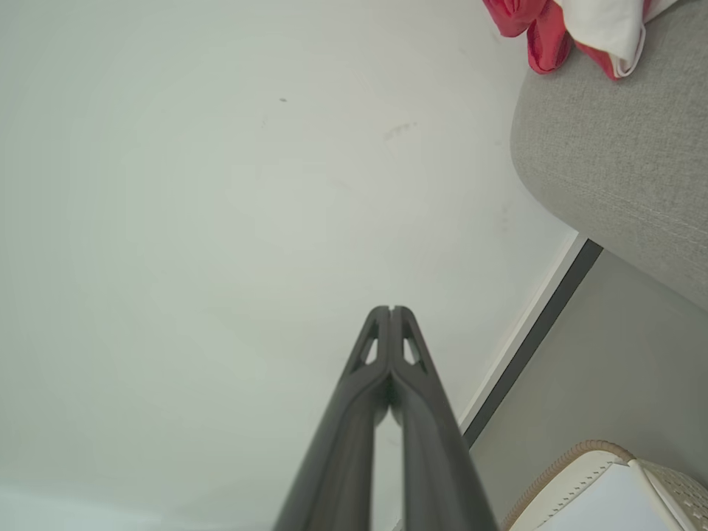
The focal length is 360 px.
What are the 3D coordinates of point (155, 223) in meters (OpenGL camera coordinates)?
(-0.312, 0.066, -0.603)

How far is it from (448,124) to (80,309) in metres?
0.69

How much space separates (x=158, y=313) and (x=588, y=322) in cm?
78.0

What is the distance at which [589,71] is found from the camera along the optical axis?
0.26m

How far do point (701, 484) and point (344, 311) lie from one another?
0.57 metres

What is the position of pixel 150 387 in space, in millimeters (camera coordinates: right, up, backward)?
(-404, -243, -731)

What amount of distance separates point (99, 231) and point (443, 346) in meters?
0.62

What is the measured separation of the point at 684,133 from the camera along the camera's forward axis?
0.572ft

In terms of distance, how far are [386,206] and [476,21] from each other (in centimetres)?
28.1

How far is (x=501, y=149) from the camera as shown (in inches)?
21.60

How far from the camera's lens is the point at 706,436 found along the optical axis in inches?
14.38

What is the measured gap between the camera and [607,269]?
0.60m

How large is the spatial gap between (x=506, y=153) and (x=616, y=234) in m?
0.34

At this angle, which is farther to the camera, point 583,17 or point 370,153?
point 370,153

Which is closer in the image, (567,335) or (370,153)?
(370,153)

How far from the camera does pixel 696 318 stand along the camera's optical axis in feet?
1.40

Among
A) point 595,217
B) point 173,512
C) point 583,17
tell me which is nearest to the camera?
point 583,17

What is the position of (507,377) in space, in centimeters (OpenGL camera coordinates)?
(32.4, -23.8, -71.6)

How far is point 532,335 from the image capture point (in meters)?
0.68

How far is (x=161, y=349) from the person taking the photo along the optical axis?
0.70 meters

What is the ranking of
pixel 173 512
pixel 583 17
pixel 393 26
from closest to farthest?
pixel 583 17 → pixel 393 26 → pixel 173 512

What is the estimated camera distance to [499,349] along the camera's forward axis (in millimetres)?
695

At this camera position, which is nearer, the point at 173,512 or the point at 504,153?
the point at 504,153
